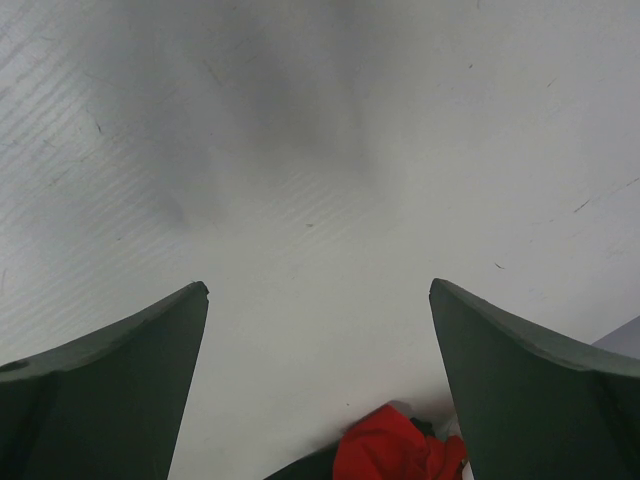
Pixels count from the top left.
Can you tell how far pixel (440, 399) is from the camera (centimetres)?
41.4 centimetres
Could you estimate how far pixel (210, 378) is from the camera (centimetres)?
24.9 centimetres
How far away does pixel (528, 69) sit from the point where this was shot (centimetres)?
18.0 centimetres
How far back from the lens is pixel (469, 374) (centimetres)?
11.2 centimetres
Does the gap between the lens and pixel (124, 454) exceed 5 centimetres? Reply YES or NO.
YES
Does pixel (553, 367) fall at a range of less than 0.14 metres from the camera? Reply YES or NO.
YES
